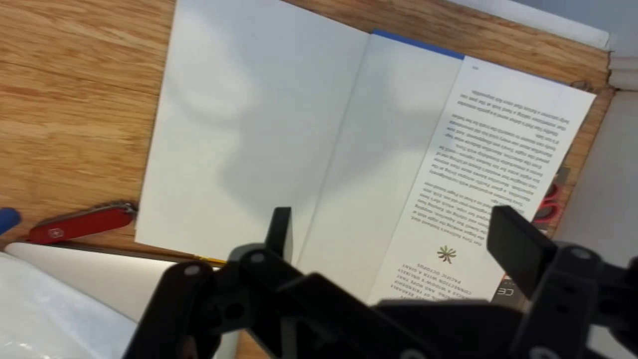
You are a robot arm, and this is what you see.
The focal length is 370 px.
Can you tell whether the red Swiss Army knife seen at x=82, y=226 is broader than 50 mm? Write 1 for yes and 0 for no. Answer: 0
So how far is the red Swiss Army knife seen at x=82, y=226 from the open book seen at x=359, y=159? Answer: 258 mm
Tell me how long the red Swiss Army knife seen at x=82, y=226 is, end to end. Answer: 107 mm
